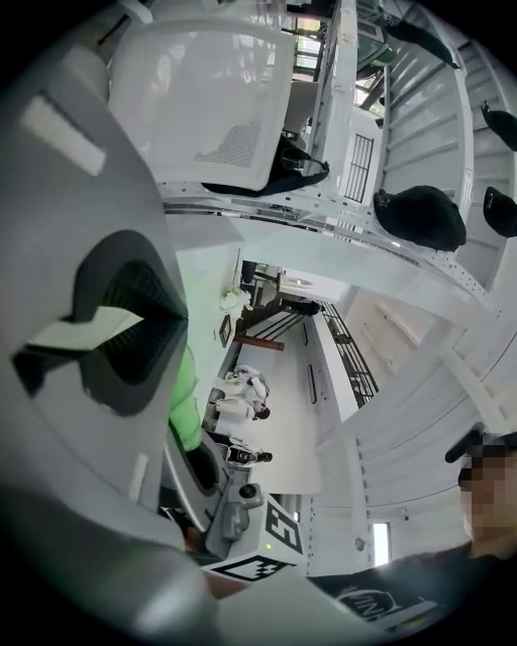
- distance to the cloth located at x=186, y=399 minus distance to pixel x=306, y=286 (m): -2.9
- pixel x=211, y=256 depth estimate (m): 0.4
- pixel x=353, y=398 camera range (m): 2.7
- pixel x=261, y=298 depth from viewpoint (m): 2.8
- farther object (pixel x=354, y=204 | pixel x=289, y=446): pixel x=289, y=446
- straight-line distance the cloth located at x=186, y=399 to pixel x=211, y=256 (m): 0.4
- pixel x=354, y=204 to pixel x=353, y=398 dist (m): 3.5
